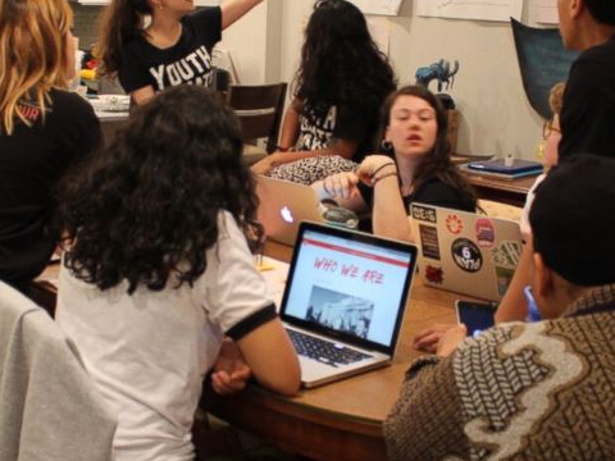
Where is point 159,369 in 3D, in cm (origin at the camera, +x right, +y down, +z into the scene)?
(-24, 23, 178)

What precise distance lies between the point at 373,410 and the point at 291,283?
0.47 m

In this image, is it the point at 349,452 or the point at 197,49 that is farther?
the point at 197,49

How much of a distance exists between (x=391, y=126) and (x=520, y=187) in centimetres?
137

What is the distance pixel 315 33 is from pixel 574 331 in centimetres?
272

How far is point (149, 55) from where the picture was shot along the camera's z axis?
3879mm

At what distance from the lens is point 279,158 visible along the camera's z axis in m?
3.43

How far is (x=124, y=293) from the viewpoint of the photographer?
5.75 feet

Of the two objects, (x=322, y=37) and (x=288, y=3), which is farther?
(x=288, y=3)

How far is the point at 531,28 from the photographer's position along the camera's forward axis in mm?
4415

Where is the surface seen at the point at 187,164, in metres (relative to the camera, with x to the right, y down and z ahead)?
(-0.20, -0.11, 1.77)

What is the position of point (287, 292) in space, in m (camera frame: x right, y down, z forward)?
(-0.04, 0.12, 2.15)

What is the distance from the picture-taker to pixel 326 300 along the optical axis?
81.5 inches

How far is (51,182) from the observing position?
7.55 feet

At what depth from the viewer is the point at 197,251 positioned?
1734 millimetres

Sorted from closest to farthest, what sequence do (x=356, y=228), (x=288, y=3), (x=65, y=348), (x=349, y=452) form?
1. (x=65, y=348)
2. (x=349, y=452)
3. (x=356, y=228)
4. (x=288, y=3)

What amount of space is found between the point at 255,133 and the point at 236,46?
1.43 metres

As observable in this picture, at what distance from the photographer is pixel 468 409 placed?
1.33m

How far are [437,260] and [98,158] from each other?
2.90 ft

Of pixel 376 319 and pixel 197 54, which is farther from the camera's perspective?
pixel 197 54

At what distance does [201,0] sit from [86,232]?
4.37 meters

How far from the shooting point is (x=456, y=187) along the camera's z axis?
2642mm

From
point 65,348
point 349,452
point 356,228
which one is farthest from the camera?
point 356,228
